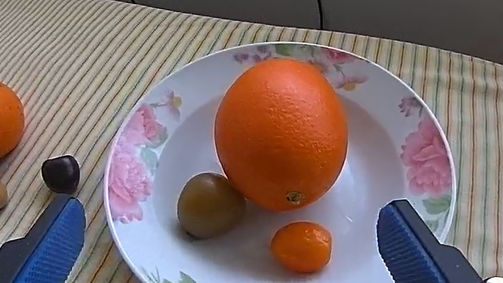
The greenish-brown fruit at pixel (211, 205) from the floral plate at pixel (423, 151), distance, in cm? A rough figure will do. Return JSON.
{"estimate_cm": 11}
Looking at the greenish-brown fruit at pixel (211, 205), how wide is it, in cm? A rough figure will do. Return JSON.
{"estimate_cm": 3}
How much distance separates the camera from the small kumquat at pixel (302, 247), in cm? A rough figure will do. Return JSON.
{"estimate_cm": 17}
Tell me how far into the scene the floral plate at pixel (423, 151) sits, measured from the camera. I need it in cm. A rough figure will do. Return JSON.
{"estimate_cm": 20}
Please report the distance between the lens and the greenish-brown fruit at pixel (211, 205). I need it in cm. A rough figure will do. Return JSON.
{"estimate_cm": 19}
